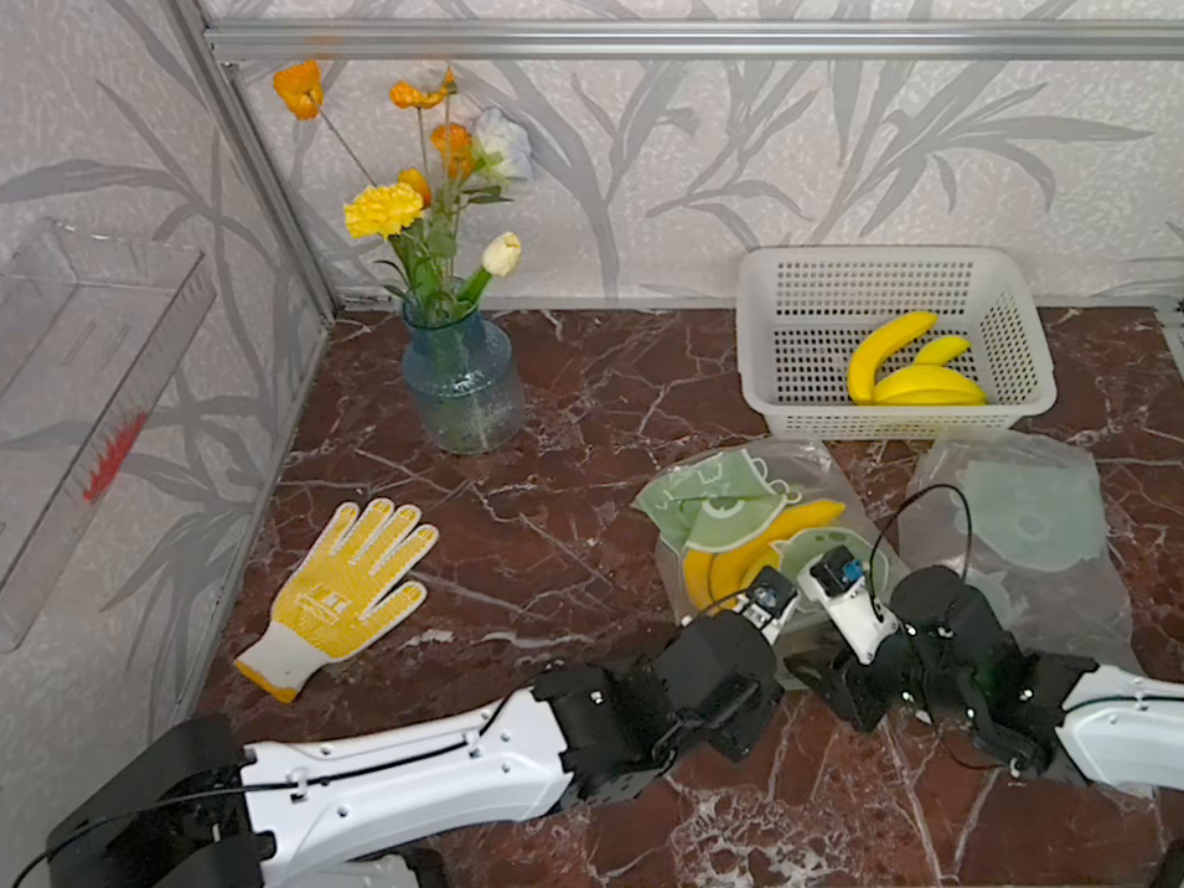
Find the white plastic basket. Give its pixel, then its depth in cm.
(807, 309), 120.0 cm
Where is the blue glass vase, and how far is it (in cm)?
(465, 383), 100.3 cm
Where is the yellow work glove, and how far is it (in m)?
(350, 589), 0.959 m
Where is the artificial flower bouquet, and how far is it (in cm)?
(438, 268), 97.4 cm
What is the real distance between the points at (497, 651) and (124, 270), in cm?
52.4
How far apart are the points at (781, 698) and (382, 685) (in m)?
0.43
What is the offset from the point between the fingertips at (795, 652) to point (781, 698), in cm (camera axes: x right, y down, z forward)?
-2.1, -0.4, -13.5
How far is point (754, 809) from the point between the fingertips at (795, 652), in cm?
14.2
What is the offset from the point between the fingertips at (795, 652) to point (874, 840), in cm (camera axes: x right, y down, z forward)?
6.7, 15.5, -4.1
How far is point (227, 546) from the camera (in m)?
1.05
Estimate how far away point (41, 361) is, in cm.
74.9
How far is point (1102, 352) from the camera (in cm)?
118.9
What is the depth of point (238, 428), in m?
1.07
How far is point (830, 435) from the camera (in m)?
1.06
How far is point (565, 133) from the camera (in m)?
1.07
